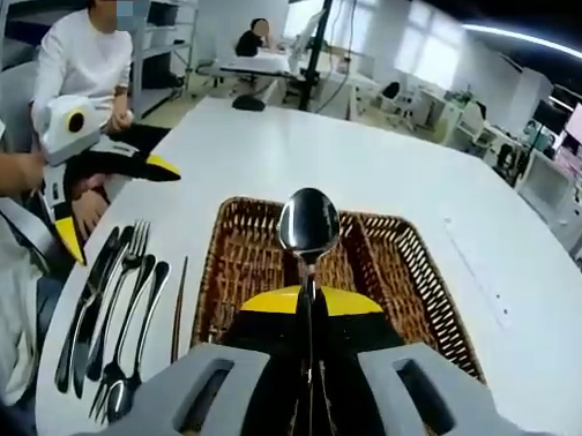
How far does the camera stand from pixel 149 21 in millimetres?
1640

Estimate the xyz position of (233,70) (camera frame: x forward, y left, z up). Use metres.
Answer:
(0.691, 0.199, 0.481)

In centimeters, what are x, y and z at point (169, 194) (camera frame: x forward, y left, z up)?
(33.8, 18.6, 3.1)

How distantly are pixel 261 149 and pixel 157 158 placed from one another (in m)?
0.263

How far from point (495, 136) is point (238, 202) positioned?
394.8 cm

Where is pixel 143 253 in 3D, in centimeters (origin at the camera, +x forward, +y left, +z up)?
(25.3, 17.6, -4.8)

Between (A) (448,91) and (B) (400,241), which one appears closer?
(B) (400,241)

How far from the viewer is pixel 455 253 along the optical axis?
1.147 ft

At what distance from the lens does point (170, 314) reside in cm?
21.1

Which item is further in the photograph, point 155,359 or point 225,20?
point 225,20

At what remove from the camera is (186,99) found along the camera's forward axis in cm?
276.6

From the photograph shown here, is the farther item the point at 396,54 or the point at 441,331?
the point at 396,54

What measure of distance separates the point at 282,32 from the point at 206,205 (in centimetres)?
384.1

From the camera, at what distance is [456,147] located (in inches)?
118.61

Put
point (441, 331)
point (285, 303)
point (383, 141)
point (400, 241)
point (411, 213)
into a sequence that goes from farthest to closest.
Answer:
point (383, 141) > point (411, 213) > point (400, 241) > point (441, 331) > point (285, 303)

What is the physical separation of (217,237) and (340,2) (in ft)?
14.016

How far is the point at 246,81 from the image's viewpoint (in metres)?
3.141

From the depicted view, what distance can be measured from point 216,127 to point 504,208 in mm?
841

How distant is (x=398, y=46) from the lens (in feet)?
10.188

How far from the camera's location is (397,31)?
9.630ft

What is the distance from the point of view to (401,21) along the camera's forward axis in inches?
110.31

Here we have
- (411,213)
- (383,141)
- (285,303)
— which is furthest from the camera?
(383,141)

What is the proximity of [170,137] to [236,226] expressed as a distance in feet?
1.004
